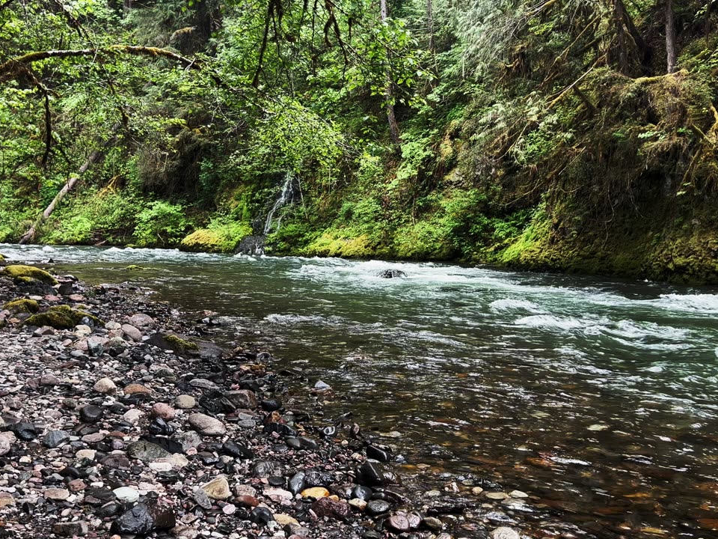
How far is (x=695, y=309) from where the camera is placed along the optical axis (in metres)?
8.78

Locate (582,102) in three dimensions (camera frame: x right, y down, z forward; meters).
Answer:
(5.90, -4.41, 13.10)

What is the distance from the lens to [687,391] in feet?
15.8

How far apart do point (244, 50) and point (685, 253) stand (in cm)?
1054

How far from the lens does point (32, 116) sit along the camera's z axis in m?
8.64

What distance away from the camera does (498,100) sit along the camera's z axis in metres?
15.0

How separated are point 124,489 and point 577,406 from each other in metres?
3.66

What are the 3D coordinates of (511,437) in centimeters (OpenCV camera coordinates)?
(116, 128, 376)

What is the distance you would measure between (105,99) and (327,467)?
7.24m

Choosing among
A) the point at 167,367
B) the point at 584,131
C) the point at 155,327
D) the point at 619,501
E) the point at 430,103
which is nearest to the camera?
the point at 619,501

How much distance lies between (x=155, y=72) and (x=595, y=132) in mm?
9824

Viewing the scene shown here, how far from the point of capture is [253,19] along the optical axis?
535 cm

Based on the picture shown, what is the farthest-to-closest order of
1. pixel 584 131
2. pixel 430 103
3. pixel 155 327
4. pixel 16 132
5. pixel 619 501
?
pixel 430 103 → pixel 584 131 → pixel 16 132 → pixel 155 327 → pixel 619 501

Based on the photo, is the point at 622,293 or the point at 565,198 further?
the point at 565,198

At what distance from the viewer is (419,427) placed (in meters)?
3.93

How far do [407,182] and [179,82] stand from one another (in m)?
13.4

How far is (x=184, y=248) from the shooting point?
2262cm

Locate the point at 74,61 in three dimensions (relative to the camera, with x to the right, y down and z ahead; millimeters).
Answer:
(-4607, -3354, 7796)

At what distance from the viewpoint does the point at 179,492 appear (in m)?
2.60

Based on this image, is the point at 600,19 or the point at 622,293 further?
the point at 600,19

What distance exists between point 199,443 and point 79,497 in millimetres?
941

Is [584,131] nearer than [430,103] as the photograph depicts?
Yes

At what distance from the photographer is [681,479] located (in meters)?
3.17
